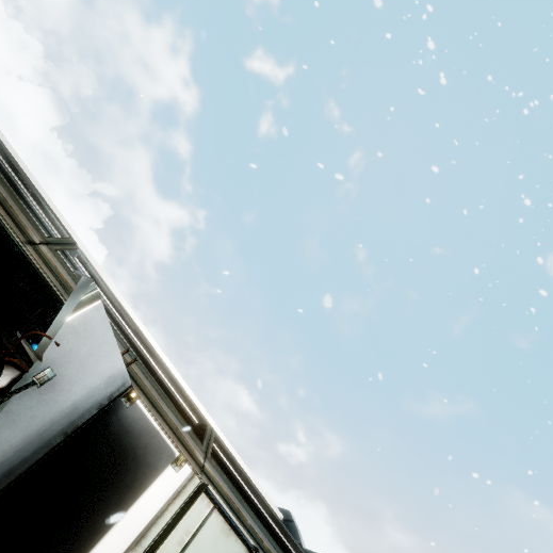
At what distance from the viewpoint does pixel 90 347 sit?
3.36 metres

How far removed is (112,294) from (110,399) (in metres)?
1.94

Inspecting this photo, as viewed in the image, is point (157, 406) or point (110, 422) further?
point (157, 406)

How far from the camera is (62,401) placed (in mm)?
3268

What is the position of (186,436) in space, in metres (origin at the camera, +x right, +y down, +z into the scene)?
(-1.24, 2.23, 4.70)

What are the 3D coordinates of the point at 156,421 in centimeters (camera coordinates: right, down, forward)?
(-146, 176, 411)

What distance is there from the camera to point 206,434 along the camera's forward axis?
5.25m

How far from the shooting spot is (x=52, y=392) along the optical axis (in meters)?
3.16

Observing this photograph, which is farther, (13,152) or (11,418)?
(13,152)

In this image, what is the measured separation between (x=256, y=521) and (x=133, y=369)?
9.64 ft

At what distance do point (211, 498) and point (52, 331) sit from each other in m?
2.70

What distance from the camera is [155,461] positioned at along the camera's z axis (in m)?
3.95

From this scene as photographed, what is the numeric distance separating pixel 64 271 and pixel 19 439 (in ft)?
6.96

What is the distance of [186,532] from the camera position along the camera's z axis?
3.79 metres

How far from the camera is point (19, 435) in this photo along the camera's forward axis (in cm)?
301

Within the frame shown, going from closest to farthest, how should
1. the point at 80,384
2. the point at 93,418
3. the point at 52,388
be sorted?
1. the point at 52,388
2. the point at 80,384
3. the point at 93,418

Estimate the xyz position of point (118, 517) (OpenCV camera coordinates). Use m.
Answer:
(-1.67, 2.55, 3.56)

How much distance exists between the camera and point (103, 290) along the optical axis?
6.64m

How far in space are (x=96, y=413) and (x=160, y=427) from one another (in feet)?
2.58

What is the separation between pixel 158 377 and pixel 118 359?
2.32m

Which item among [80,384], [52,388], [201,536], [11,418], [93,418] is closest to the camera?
[11,418]

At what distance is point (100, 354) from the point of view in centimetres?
349
